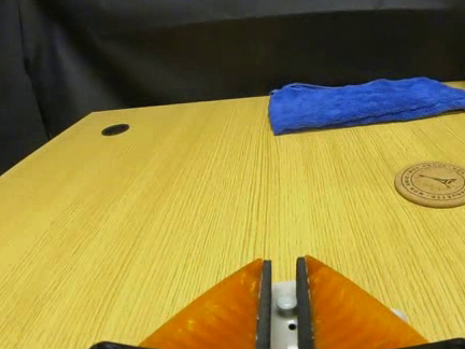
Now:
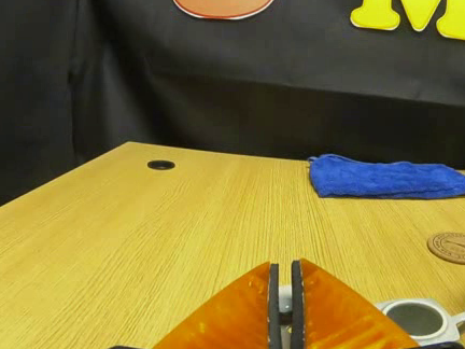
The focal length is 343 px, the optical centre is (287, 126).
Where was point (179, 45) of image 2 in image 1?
[116, 4]
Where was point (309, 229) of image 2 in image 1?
[255, 177]
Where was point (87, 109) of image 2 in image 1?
[51, 90]
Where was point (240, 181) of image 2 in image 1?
[193, 131]
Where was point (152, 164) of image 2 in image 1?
[106, 131]
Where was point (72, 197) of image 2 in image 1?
[24, 182]
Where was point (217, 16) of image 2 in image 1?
out of view
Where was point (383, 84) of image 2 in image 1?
[339, 0]
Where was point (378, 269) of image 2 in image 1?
[324, 218]
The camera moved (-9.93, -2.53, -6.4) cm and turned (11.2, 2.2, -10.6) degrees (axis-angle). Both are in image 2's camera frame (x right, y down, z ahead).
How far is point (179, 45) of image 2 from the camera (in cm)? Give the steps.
Match in image 1: (116, 4)
Lens distortion: too large to triangulate
Estimated depth ~ 77.4 cm
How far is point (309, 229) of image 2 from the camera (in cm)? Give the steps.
Match in image 1: (255, 177)
Lens distortion: too large to triangulate
Estimated depth ~ 42.6 cm
